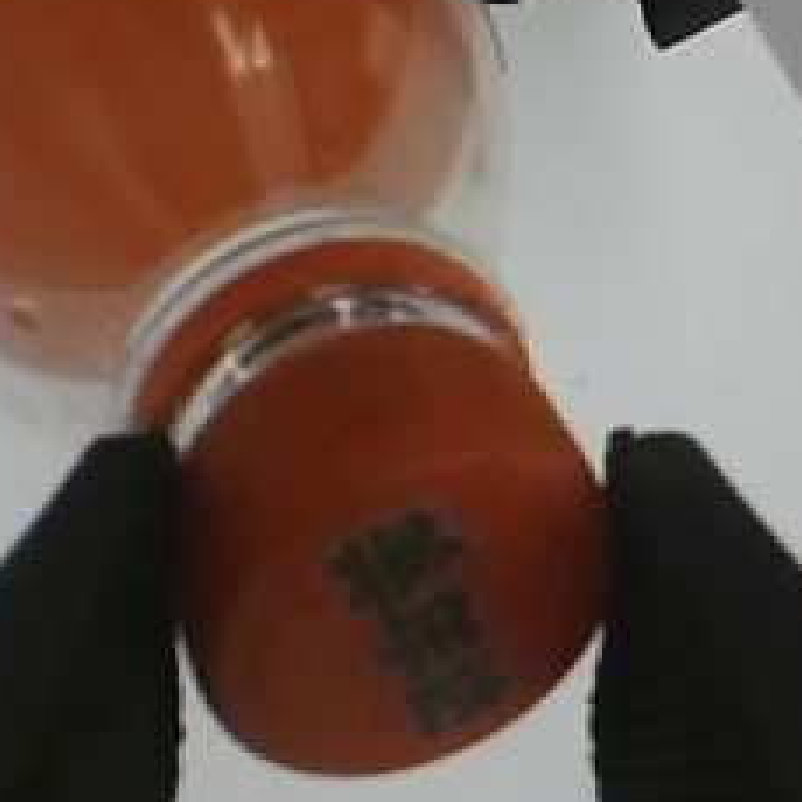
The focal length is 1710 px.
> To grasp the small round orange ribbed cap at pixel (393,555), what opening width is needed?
2.7 centimetres
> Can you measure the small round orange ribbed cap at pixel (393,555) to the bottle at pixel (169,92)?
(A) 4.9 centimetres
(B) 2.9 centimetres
A
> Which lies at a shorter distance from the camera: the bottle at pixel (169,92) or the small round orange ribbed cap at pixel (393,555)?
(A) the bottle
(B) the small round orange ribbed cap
B
